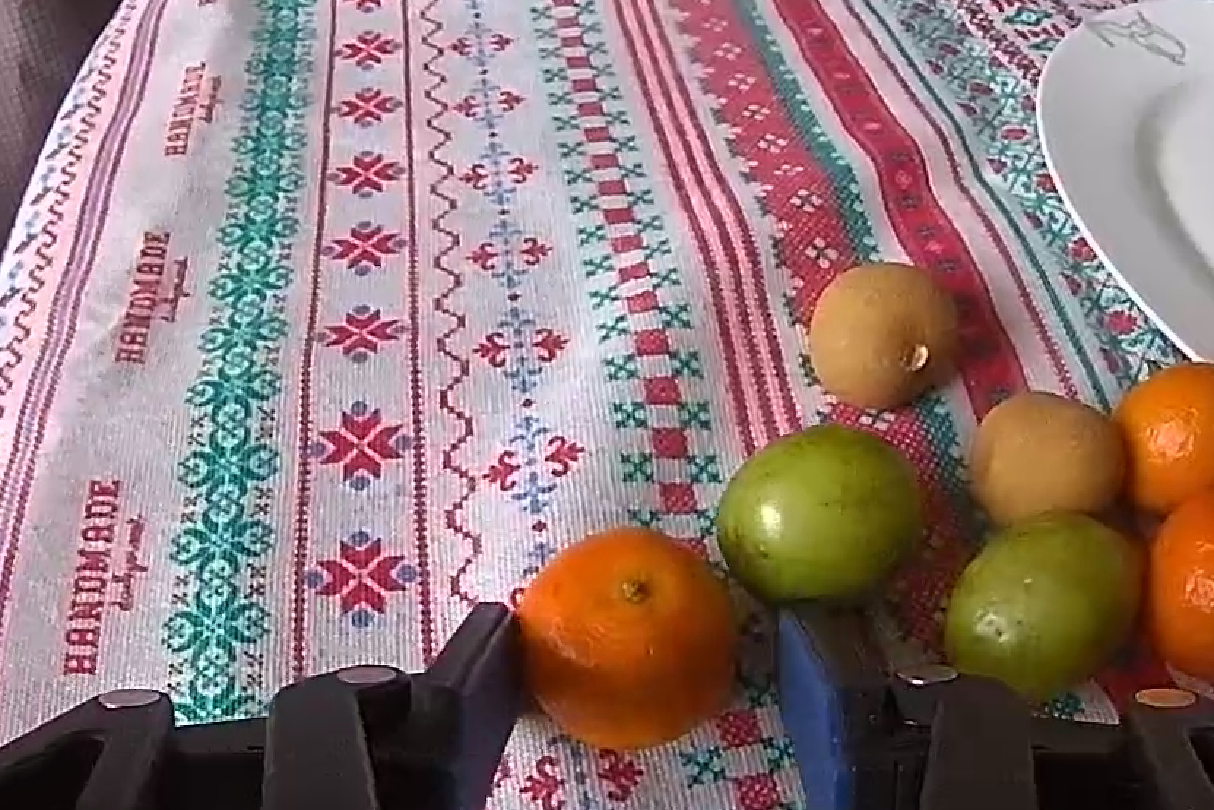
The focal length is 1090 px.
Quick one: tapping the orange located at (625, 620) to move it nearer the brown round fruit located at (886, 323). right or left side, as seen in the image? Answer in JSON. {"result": "left"}
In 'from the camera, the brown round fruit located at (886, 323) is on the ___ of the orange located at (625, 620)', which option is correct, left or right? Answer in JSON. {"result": "right"}
